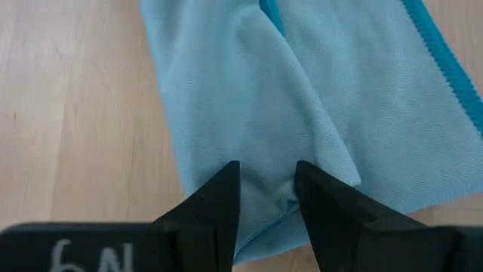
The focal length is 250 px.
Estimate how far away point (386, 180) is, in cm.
10.8
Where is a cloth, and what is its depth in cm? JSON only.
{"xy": [250, 113], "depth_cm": 11.8}
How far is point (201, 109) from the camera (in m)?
0.117
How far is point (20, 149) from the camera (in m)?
0.138
